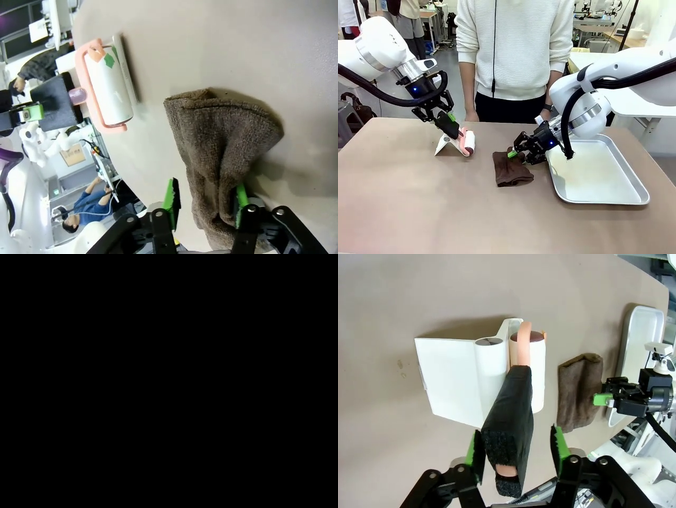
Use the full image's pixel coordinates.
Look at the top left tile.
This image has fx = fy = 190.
the point at (276, 112) depth (from camera) = 10.4 cm
true distance the point at (218, 229) to the cloth at pixel (222, 143) = 7.2 cm
Euclidean the point at (276, 112)–the point at (47, 222) = 486.3 cm
the cloth at pixel (222, 143) depth = 12.6 cm
viewer distance to the point at (47, 222) = 350.2 cm
closer to camera (the point at (247, 79) vs the point at (86, 82)) = the point at (247, 79)
